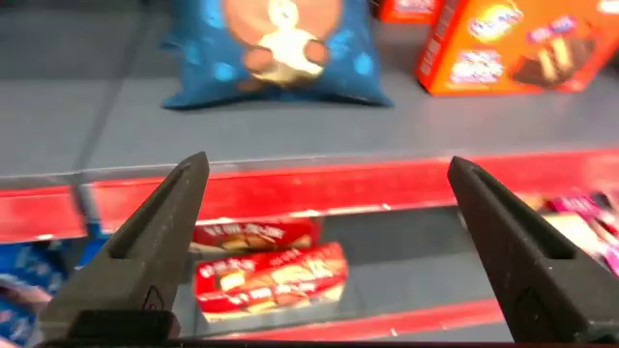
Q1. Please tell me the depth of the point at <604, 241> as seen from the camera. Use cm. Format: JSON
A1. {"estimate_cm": 64.7}

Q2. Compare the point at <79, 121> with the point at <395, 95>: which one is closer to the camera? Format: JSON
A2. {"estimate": "point at <79, 121>"}

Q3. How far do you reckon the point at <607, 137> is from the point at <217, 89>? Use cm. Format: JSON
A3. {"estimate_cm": 34.7}

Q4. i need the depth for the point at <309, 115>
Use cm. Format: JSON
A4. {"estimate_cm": 27.9}

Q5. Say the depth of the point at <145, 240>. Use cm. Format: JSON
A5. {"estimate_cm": 8.1}

